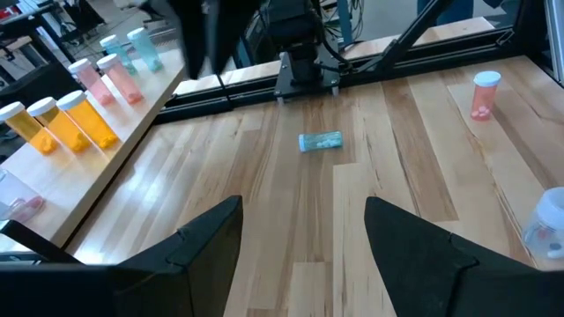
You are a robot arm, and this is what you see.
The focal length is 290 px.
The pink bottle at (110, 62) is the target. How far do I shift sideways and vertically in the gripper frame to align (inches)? left: 9.1, up: 2.0
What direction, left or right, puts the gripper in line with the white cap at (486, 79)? right
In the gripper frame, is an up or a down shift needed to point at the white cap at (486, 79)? up
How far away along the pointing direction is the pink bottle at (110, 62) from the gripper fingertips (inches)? 11.1
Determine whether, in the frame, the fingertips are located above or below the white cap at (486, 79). below
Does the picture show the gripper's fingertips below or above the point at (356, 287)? above
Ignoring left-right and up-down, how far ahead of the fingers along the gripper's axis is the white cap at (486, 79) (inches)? 11.1
